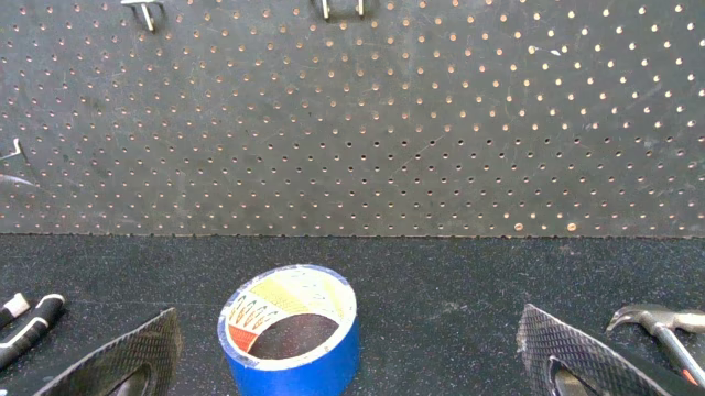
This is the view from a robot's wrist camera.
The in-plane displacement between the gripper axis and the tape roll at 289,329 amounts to 5.2 cm left and 15.4 cm down.
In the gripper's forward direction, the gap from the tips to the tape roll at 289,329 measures 13.2 cm.
